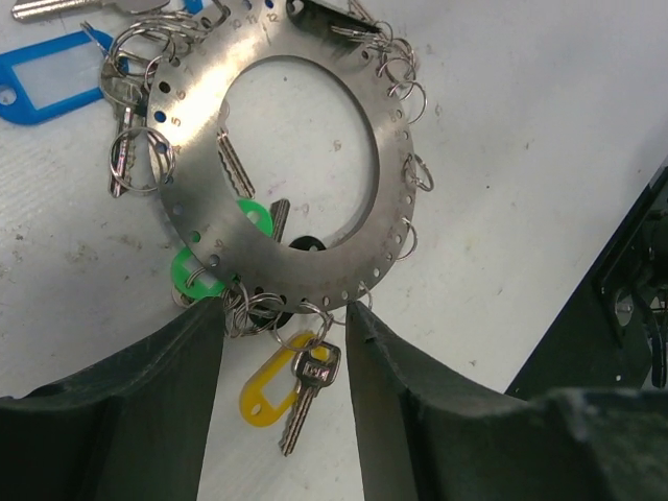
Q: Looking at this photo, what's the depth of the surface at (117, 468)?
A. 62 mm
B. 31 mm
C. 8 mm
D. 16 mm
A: A
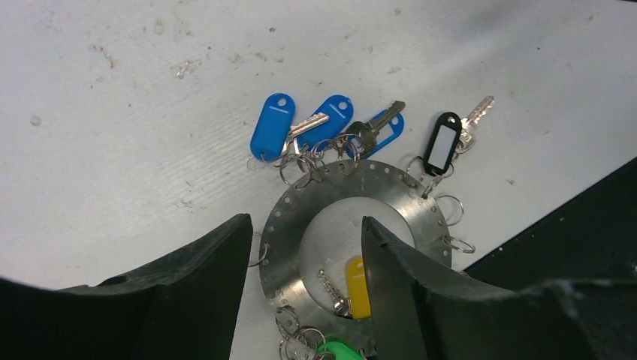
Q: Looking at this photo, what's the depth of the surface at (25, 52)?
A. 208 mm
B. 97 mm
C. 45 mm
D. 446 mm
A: A
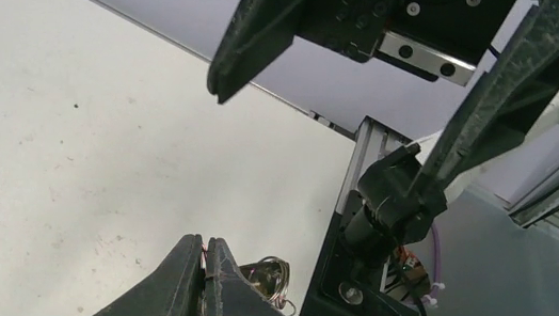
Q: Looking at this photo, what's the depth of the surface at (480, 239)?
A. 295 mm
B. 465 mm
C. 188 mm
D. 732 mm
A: D
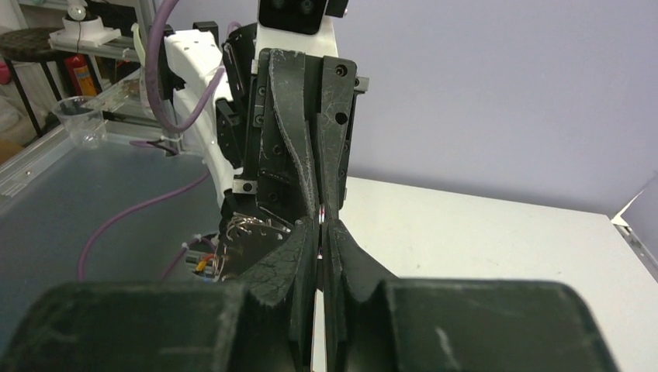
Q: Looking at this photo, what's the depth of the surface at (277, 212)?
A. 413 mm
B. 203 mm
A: B
